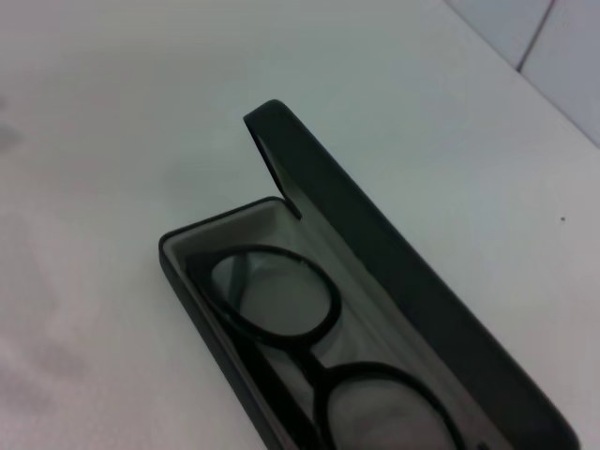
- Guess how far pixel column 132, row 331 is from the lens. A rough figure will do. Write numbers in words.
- twenty-three centimetres
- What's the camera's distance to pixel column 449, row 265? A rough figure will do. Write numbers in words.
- twenty-nine centimetres
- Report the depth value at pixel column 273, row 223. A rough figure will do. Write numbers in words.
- twenty-seven centimetres
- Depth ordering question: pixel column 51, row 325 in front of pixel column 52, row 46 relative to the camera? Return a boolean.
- true
